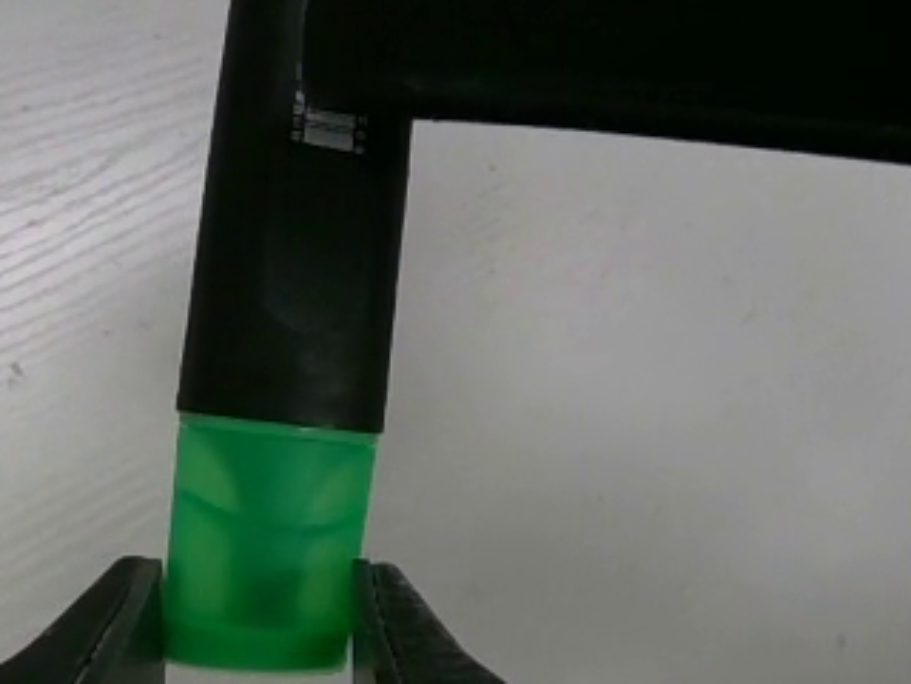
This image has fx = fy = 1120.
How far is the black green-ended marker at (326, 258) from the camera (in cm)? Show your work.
True size: about 2.5 cm
Endpoints: (198, 246), (397, 265)
Size in pixels = sqrt((397 - 198)^2 + (265 - 246)^2) = 200 px
Depth = focal length * true size / size in pixels = 1120 * 2.5 / 200 = 14.0 cm
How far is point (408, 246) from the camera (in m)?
0.324
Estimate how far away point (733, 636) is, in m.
0.340
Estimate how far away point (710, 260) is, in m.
0.369
